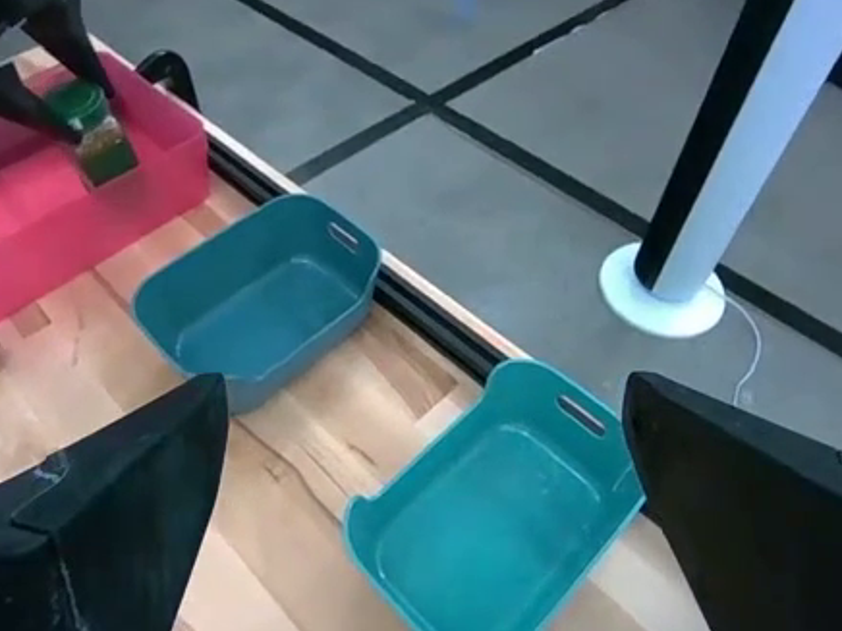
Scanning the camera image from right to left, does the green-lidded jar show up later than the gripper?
yes
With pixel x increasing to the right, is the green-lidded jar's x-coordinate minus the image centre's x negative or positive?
negative
